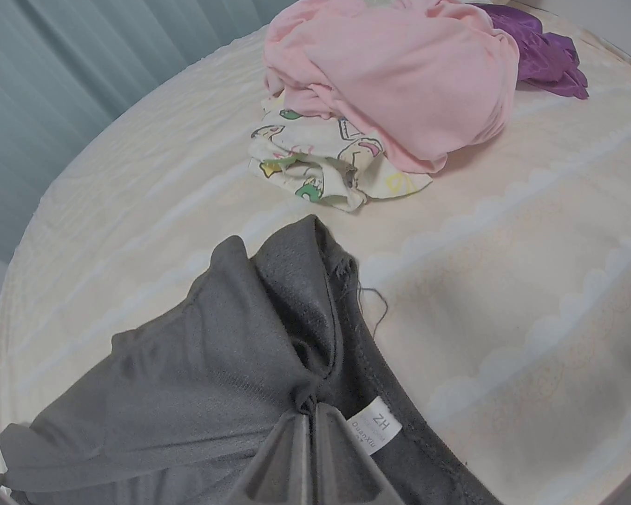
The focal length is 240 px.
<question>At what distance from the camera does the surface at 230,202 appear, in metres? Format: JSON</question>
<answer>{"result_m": 0.200}</answer>
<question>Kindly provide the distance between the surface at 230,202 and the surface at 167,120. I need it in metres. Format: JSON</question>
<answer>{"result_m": 0.374}</answer>
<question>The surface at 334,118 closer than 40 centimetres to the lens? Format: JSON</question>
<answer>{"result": true}</answer>
